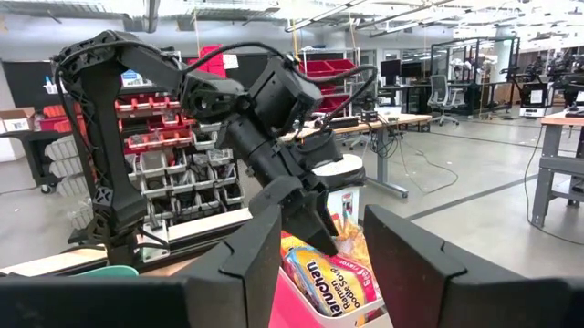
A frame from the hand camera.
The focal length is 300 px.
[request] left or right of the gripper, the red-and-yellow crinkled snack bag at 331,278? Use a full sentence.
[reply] Relative to the end effector, the red-and-yellow crinkled snack bag at 331,278 falls on the right.
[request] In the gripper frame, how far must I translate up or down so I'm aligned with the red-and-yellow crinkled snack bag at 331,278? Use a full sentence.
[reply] In the eye-in-hand camera, the up/down gap between the gripper's aim and the red-and-yellow crinkled snack bag at 331,278 is 19.8 centimetres down.
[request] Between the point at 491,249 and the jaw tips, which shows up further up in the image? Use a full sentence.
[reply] The jaw tips are further up in the image.
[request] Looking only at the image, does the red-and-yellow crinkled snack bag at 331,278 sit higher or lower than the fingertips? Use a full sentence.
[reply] The red-and-yellow crinkled snack bag at 331,278 is lower in the image.
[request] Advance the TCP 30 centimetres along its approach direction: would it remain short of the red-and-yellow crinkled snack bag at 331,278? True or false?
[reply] false
